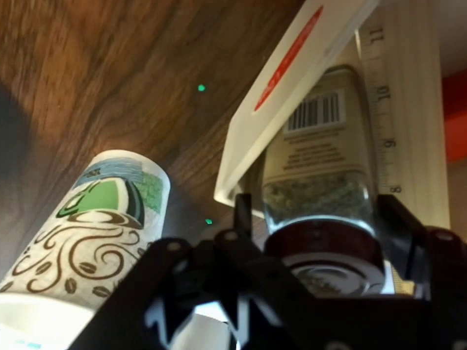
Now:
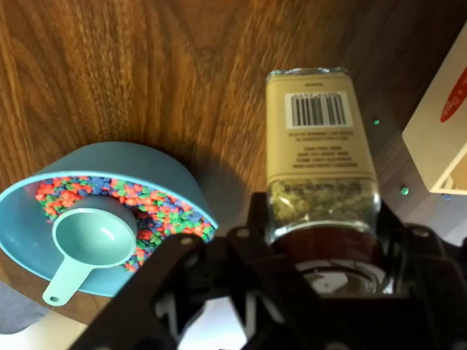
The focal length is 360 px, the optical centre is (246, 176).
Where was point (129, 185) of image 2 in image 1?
out of view
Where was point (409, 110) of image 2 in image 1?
[242, 87]
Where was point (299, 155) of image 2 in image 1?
moved
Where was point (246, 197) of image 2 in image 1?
[33, 135]
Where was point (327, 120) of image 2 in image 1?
moved
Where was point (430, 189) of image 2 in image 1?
[214, 193]
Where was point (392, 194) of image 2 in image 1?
hidden
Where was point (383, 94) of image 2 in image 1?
[210, 52]
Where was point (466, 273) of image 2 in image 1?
on the gripper
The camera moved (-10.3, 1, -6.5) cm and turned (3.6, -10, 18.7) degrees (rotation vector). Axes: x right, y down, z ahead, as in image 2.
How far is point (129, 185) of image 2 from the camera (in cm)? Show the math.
Same point in image 1: out of view, so can't triangulate
Depth ≈ 26.5 cm
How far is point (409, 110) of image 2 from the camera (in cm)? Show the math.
Same point in image 1: (242, 87)
Lens distortion: small
Without the rotation = (242, 87) rotated by (-3.6, 10, -18.7) degrees = (279, 106)
Disparity in x = 279 - 409 = -130 px
Pixels from centre = 279 - 246 = 33 px
Depth = (focal length · move right - pixels from centre · move ahead) / disparity = (360 · (-10.3) - 33 · (-6.5)) / (-130) = (-3708 - (-214.5)) / (-130) = -3493.5 / (-130) = 26.9 cm
